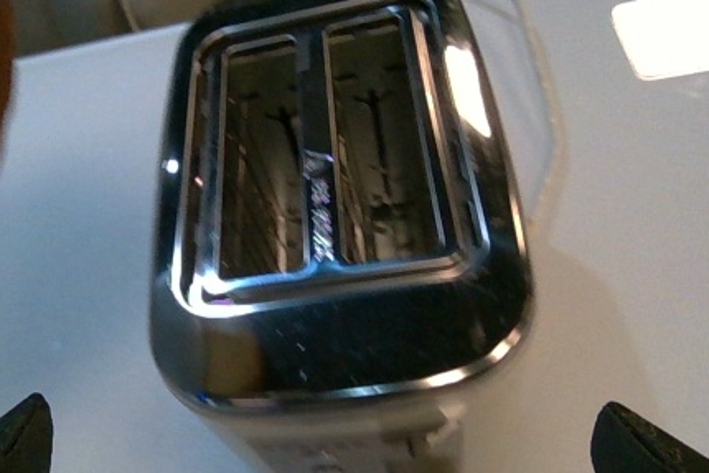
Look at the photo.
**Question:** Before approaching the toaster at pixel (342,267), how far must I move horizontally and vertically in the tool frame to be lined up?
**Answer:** right by 0.020 meters, down by 0.055 meters

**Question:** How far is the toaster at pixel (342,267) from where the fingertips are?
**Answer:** 0.156 meters

